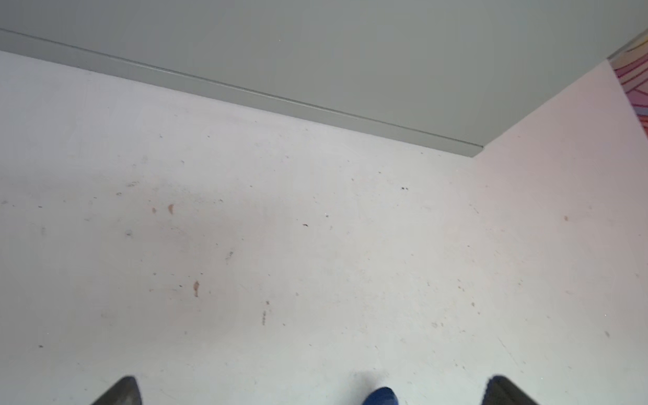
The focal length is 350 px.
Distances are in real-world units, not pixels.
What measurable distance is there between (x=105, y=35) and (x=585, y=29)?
378 millimetres

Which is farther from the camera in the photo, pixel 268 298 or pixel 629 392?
pixel 629 392

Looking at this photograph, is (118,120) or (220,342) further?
(118,120)

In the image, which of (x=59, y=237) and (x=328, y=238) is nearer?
(x=59, y=237)

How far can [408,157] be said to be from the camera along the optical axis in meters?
0.405

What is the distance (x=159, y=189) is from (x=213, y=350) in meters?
0.126

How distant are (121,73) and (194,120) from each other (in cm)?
7.0

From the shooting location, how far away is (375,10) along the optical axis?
25.9cm

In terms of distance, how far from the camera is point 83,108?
11.08 inches

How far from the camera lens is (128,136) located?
0.288m

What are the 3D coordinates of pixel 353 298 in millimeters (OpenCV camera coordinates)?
(25, 79, 313)

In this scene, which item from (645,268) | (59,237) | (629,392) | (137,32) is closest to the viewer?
(59,237)

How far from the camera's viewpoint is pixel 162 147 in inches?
11.66

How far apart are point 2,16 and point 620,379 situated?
66.4 cm

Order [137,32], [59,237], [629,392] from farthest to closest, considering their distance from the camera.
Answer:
[629,392] > [137,32] > [59,237]

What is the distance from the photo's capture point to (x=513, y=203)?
17.53 inches

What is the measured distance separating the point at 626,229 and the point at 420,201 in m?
0.360

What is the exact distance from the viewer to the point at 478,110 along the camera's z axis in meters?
0.369

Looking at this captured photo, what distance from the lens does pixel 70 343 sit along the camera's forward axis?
22.4 cm

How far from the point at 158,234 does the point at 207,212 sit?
0.134 ft

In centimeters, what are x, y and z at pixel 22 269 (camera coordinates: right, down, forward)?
(-20.1, 4.2, 22.7)

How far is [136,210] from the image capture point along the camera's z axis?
269 mm

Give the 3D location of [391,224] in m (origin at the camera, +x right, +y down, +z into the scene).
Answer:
(0.067, 0.021, 0.359)
